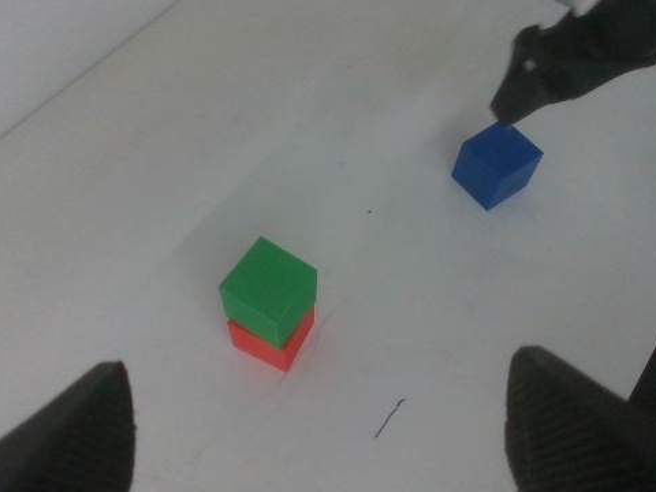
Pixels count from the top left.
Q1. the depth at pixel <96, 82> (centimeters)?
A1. 67.1 centimeters

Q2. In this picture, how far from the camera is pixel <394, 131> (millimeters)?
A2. 640 millimeters

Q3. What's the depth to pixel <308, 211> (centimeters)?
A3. 59.1 centimeters

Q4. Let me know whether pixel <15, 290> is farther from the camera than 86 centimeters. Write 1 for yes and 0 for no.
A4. 0

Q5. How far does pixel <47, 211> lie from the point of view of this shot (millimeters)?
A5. 588 millimeters

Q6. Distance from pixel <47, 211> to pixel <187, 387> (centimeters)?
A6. 23.2 centimeters

